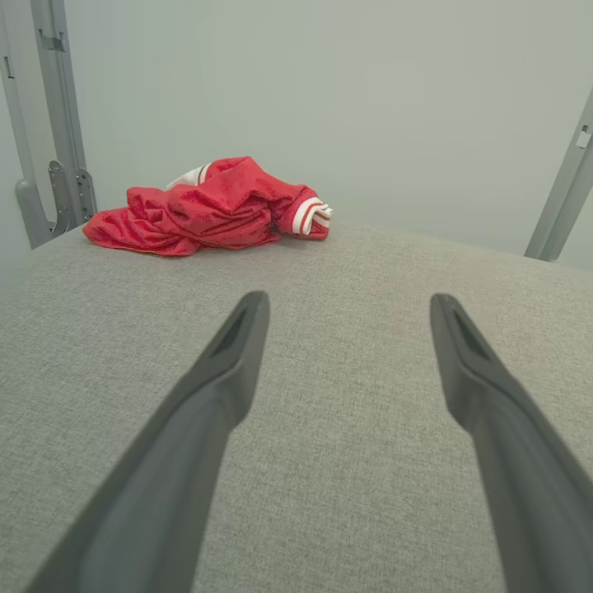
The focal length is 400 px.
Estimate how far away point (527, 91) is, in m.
0.68
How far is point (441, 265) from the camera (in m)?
0.42
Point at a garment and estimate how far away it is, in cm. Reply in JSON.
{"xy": [226, 208], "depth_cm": 35.3}
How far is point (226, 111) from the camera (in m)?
0.78
